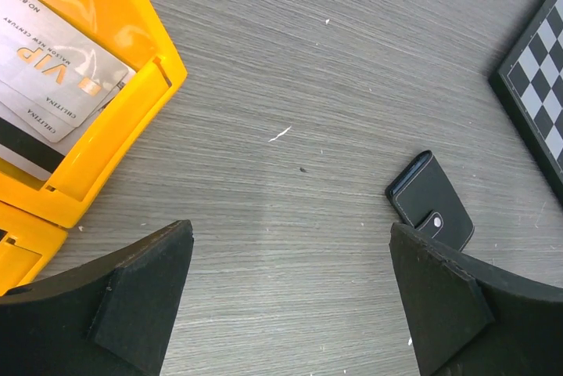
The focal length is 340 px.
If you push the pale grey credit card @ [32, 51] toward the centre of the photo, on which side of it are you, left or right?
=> left
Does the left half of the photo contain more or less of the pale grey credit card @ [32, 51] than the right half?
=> more
